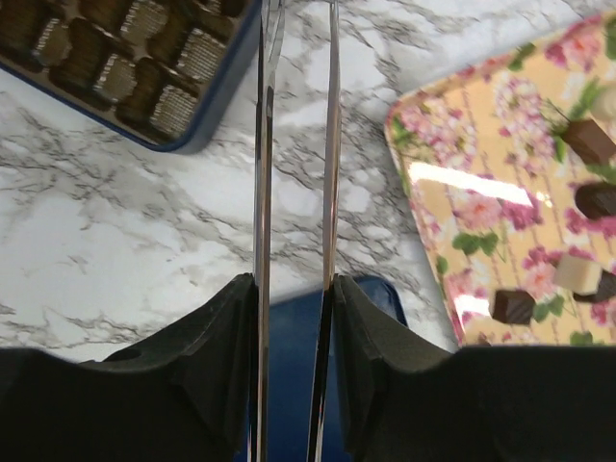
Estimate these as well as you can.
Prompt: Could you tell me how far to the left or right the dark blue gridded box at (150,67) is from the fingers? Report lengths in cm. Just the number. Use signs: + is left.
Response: 9.5

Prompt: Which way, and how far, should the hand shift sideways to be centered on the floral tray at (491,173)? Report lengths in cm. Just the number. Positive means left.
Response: -14.8

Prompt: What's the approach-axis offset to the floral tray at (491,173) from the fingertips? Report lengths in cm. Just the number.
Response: 14.5

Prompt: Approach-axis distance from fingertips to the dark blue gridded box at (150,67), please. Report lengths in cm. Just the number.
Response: 15.2

